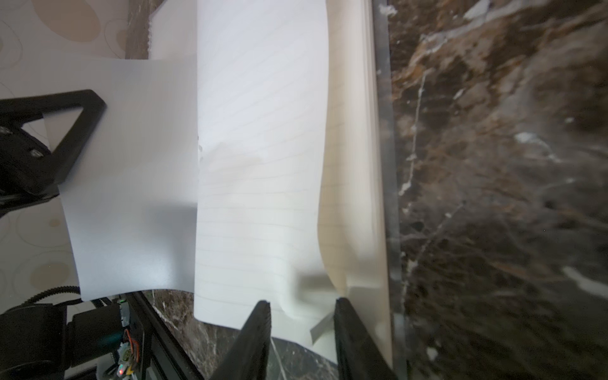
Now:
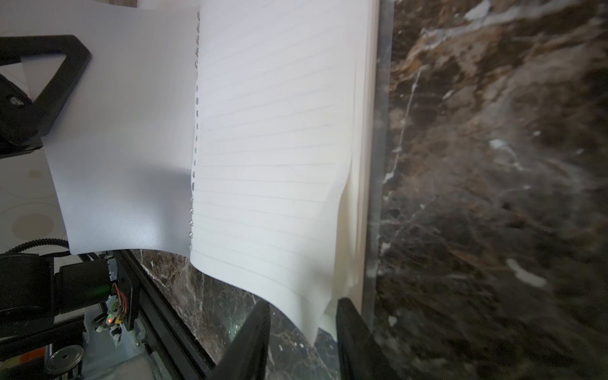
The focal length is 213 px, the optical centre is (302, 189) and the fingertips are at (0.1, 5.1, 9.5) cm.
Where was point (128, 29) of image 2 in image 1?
[139, 79]
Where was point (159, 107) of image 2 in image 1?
[166, 146]
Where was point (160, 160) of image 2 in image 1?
[169, 197]
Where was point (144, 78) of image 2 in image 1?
[152, 121]
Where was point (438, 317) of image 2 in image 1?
[488, 345]
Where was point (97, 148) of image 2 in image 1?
[107, 190]
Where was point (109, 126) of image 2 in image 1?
[120, 168]
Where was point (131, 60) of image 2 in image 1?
[140, 106]
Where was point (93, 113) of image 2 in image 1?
[105, 157]
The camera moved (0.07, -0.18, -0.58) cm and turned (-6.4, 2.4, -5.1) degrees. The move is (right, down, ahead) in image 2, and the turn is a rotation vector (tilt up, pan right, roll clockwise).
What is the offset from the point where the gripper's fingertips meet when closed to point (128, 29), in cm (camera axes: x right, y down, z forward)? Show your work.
Match in image 1: (139, 79)
Lens distortion: small
With the camera's turn undone = (139, 79) rotated by (6.4, -2.4, 5.1) degrees = (124, 26)
Parallax in x = 124 - 128 = -4 px, too small to triangulate
Estimated depth: about 19.3 cm
Right of the camera: about -15.9 cm
Down from the camera: about -13.6 cm
From the fingertips = (right, down, depth) - fingertips = (-15.9, -13.6, 19.3) - (0.1, 5.1, 9.5) = (-16.0, -18.7, 9.8) cm
Is that point where the fingertips would close? no
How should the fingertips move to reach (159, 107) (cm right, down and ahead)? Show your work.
Match in image 1: (166, 146)
Lens distortion: small
With the camera's turn undone = (166, 146) rotated by (6.4, -2.4, 5.1) degrees = (154, 106)
Parallax in x = 154 - 159 = -5 px, too small to triangulate
Estimated depth: about 20.1 cm
Right of the camera: about -13.6 cm
Down from the camera: about -7.2 cm
From the fingertips = (right, down, depth) - fingertips = (-13.6, -7.2, 20.1) - (0.1, 5.1, 9.5) = (-13.7, -12.3, 10.6) cm
Is that point where the fingertips would close? no
